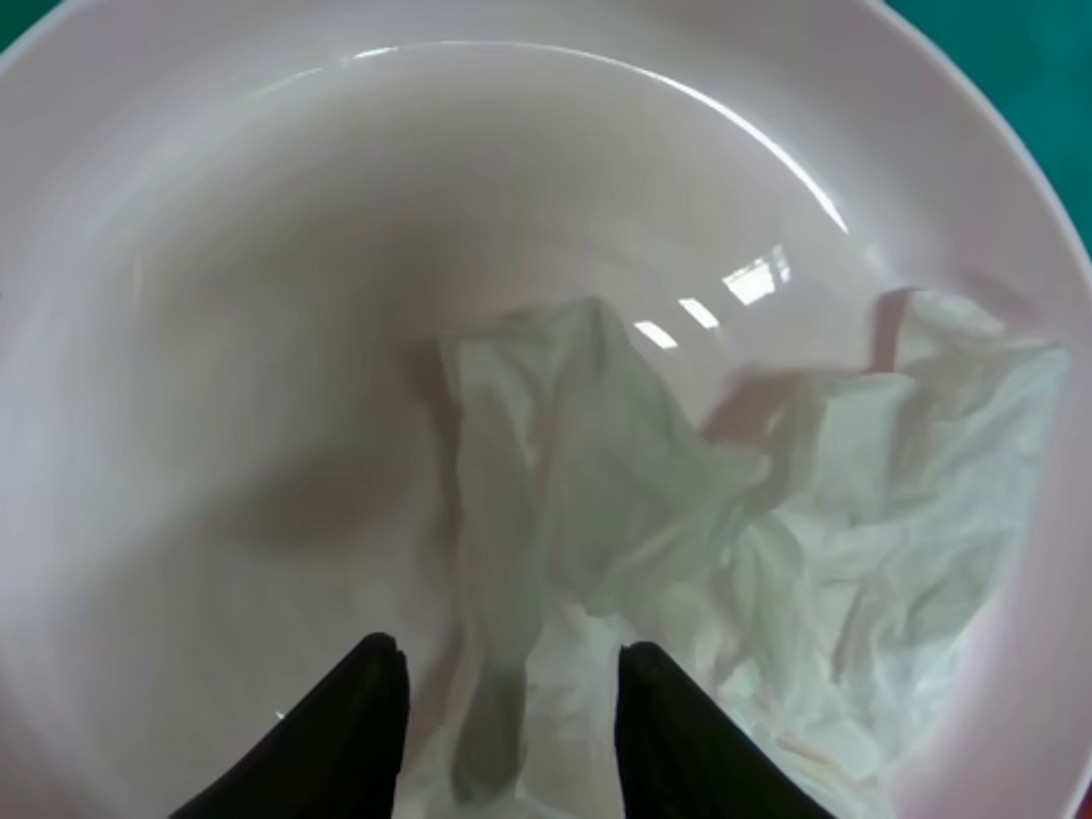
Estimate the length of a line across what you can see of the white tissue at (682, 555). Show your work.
Actual span ≈ 8.1 cm
Edge pixels: (458, 555), (1013, 555)
Span in the image = 1013 − 458 = 555 px
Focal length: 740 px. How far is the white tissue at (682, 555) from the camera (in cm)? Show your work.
Depth = focal length × actual span ÷ span in the image = 740 × 8.1 ÷ 555 = 10.8 cm
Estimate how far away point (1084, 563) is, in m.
0.103
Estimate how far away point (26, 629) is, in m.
0.120
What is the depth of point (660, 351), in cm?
11.1
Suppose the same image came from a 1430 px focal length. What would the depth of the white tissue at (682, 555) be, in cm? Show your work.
Depth = focal length × actual span ÷ span in the image = 1430 × 8.1 ÷ 555 = 20.9 cm
